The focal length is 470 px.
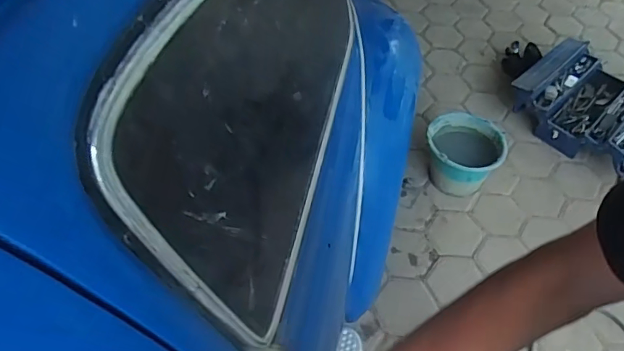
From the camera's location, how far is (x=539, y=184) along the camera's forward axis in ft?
5.768

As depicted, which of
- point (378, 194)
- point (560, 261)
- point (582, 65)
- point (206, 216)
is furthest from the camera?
point (582, 65)

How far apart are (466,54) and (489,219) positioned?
998 mm

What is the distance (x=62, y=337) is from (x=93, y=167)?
0.321 feet

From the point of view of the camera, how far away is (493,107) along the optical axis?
204.5cm

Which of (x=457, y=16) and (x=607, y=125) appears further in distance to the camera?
(x=457, y=16)

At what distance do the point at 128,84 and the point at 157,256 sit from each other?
0.117 metres

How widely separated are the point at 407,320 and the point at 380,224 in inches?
16.49

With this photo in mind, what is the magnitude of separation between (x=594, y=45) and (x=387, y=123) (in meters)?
1.753

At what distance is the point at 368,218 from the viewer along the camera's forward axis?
1208 mm

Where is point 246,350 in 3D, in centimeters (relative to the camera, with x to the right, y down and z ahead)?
(-5.8, 16.3, 45.7)

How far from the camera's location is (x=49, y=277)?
0.861ft

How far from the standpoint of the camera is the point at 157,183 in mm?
365

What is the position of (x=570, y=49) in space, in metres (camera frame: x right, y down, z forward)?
(1.126, -0.554, 1.923)

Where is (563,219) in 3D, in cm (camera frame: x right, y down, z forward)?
(94.5, 16.4, 164.3)

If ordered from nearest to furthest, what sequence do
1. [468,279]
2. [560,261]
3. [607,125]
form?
[560,261], [468,279], [607,125]

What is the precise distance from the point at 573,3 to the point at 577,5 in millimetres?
26

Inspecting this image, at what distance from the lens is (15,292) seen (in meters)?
0.247

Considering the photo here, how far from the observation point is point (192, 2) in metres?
0.409

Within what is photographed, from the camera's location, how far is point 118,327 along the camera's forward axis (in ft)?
0.982

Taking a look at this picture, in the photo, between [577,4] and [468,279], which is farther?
[577,4]

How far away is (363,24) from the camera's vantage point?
110.0cm

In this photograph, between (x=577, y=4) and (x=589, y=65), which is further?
(x=577, y=4)
